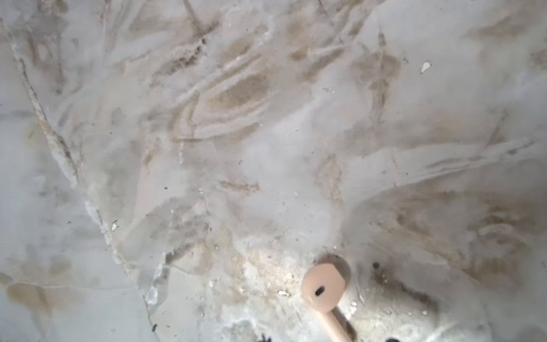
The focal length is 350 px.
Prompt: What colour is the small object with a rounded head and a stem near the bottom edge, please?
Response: Peachy pink

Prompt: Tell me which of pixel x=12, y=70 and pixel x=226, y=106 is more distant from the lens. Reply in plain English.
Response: Of pixel x=12, y=70 and pixel x=226, y=106, the one sitting further away is pixel x=12, y=70.

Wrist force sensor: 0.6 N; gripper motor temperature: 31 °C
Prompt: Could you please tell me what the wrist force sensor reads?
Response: The wrist force sensor reads 0.6 N.

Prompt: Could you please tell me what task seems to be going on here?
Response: Possibly picking up an earbud

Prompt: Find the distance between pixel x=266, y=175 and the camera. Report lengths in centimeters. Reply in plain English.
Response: The estimated depth of pixel x=266, y=175 from the camera is 14.5 cm.

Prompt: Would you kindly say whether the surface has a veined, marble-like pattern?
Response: Yes, the surface has a veined, marble-like pattern.

